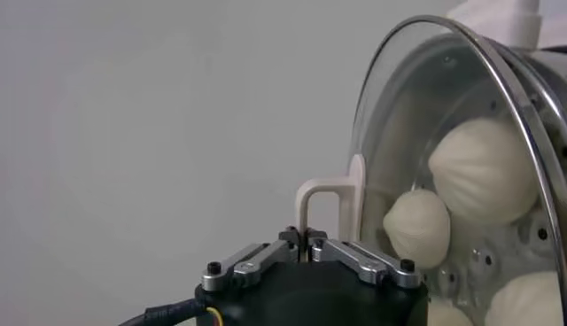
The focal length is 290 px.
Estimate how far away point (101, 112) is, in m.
0.533
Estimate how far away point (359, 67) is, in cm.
51.2
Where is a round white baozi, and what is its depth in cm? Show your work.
Location: (416, 220)
Opposite edges: (404, 194), (436, 264)
Span in the image = sqrt((436 - 404)^2 + (264 - 194)^2) = 77 px
Physical span ≈ 7.0 cm
Distance = focal length * physical span / span in the image = 290 * 7.0 / 77 = 26.4 cm
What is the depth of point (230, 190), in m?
0.563
